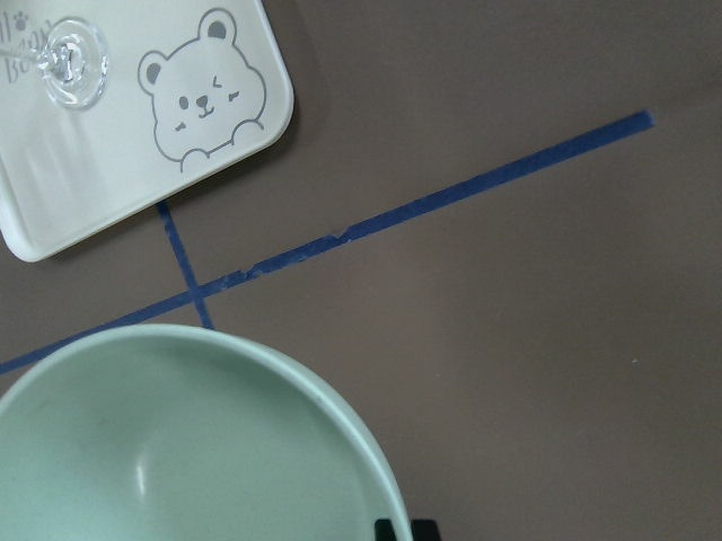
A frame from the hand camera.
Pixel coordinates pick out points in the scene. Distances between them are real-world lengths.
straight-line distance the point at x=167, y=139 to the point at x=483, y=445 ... 0.31 m
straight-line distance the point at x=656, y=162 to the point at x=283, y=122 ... 0.22 m
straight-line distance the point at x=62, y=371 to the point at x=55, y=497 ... 0.05 m
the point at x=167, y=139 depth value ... 0.39 m
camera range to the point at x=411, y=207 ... 0.33 m
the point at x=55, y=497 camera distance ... 0.18 m
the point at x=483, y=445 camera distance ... 0.34 m
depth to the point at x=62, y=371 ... 0.18 m
